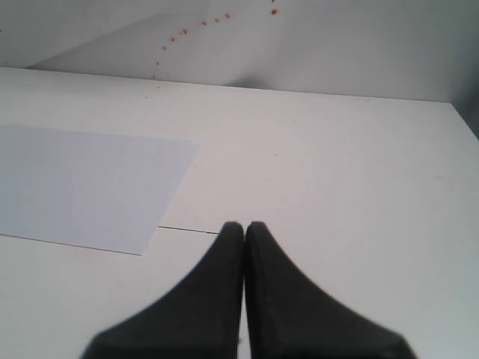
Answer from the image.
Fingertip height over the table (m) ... 0.17
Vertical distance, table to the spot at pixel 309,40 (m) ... 0.10
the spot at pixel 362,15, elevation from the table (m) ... 0.14
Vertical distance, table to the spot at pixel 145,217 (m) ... 0.00
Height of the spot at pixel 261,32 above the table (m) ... 0.10
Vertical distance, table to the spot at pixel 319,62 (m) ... 0.06
